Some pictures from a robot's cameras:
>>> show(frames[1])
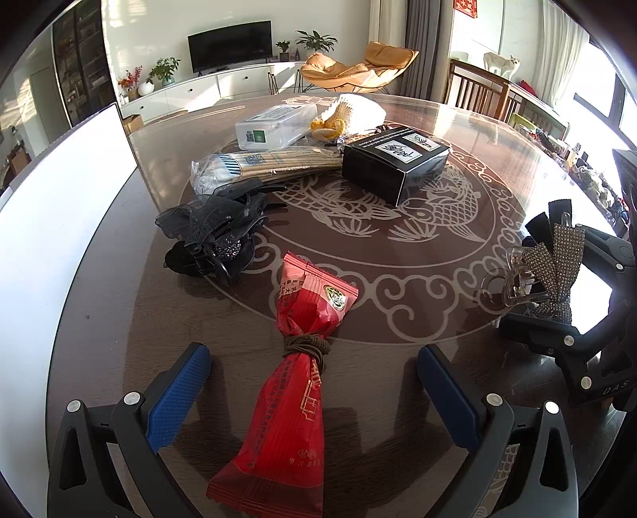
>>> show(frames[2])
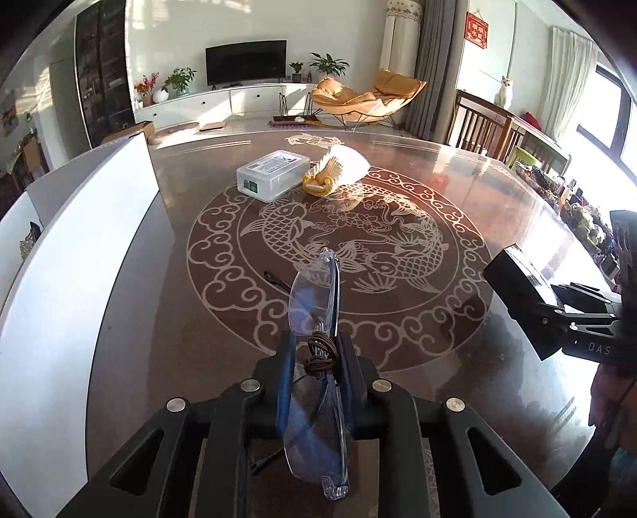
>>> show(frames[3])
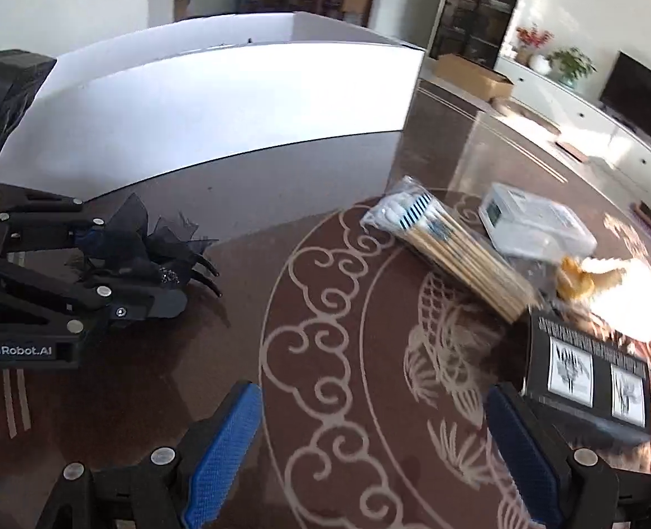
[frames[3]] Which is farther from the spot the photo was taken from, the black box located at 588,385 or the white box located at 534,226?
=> The white box.
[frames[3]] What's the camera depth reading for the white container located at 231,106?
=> About 25.8 centimetres from the camera.
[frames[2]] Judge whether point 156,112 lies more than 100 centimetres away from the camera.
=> Yep.
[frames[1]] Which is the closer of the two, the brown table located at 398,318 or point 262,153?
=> The brown table located at 398,318, by the look of it.
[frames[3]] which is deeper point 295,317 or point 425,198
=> The more distant is point 425,198.
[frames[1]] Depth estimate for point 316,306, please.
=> Maybe 10.0 centimetres.
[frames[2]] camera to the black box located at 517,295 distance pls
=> About 14.9 centimetres from the camera.
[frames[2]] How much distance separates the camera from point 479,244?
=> Roughly 26.6 centimetres.
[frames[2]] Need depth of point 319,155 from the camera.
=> Estimated at 38.8 centimetres.
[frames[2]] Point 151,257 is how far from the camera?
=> Its depth is about 21.9 centimetres.
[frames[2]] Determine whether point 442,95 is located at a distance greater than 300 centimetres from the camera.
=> Nope.
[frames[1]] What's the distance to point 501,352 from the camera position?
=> 11.0 centimetres, roughly.
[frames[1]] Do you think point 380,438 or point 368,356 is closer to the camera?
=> Point 380,438 is closer to the camera.
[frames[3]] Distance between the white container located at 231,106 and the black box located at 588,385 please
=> Roughly 31.0 centimetres in a straight line.
